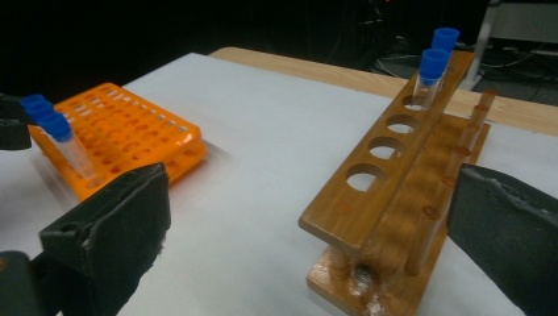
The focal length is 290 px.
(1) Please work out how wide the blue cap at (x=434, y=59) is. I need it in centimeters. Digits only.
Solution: 1.4
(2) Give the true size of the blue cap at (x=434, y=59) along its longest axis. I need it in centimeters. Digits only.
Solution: 2.0
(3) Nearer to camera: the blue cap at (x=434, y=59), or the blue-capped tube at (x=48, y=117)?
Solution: blue cap
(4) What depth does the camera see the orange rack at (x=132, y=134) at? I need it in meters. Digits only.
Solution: 0.308
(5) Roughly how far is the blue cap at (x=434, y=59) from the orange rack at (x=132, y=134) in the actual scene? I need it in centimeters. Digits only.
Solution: 29.0
